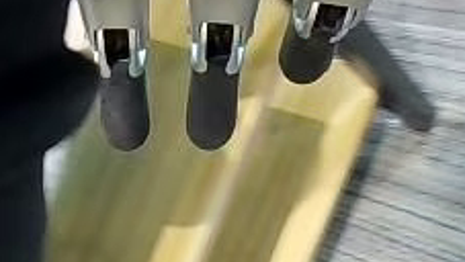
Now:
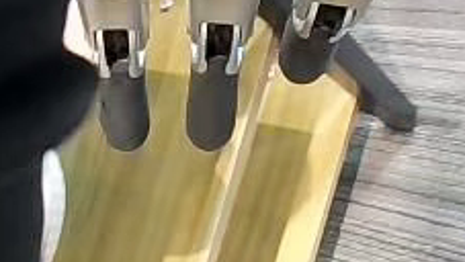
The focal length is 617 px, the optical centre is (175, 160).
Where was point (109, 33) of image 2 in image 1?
on the gripper
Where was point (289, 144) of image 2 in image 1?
[304, 132]
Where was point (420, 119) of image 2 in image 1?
[438, 121]
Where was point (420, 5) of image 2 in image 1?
[454, 6]
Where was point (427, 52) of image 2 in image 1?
[453, 54]
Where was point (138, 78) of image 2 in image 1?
on the gripper
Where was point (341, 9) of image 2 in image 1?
on the gripper
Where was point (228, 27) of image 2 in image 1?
on the gripper
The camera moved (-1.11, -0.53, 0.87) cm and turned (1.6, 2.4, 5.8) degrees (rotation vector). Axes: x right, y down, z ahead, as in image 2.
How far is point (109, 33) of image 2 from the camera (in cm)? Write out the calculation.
In image 1: it moves with the camera, so can't triangulate
Depth ≈ 13.8 cm
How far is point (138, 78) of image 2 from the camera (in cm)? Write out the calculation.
In image 1: it moves with the camera, so can't triangulate
Depth ≈ 15.8 cm
